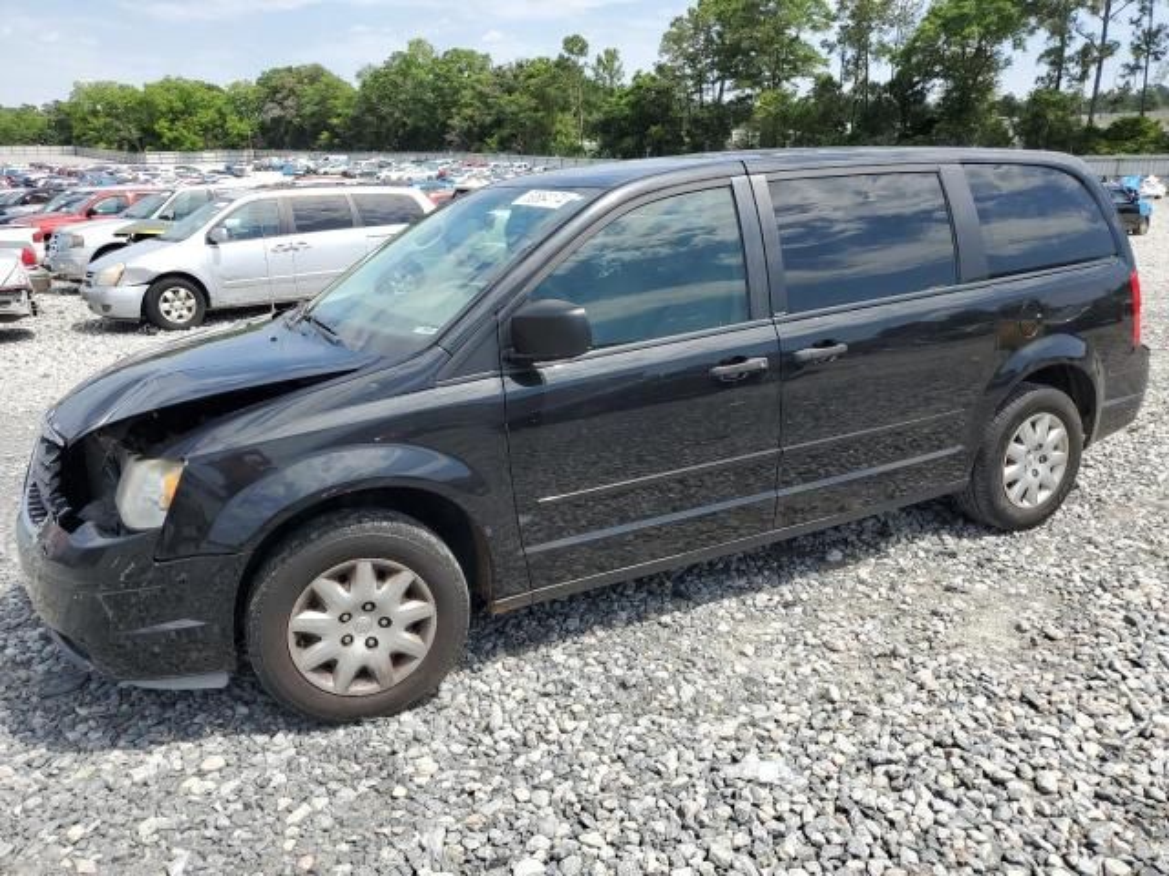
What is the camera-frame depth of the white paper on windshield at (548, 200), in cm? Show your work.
Opposite edges: (518, 197), (579, 200)
True size across the view ≈ 24.6 cm
Size in pixels = √((579 - 518)² + (200 - 197)²) = 61 px
Focal length ≈ 910 px
Depth = focal length × true size / size in pixels = 910 × 24.6 / 61 = 367.0 cm
